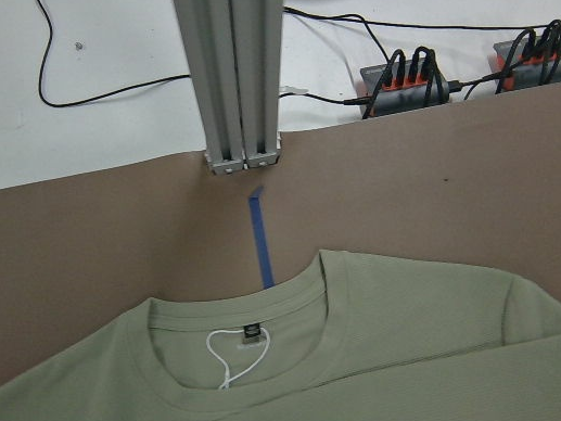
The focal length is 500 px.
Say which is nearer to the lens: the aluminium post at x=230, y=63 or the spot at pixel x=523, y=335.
aluminium post at x=230, y=63
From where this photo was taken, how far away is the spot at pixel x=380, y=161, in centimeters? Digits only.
49.1
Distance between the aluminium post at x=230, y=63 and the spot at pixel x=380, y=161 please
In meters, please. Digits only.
0.213
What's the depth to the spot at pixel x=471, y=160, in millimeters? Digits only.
493
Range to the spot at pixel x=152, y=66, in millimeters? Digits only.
644
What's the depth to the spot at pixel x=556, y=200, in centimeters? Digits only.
48.1
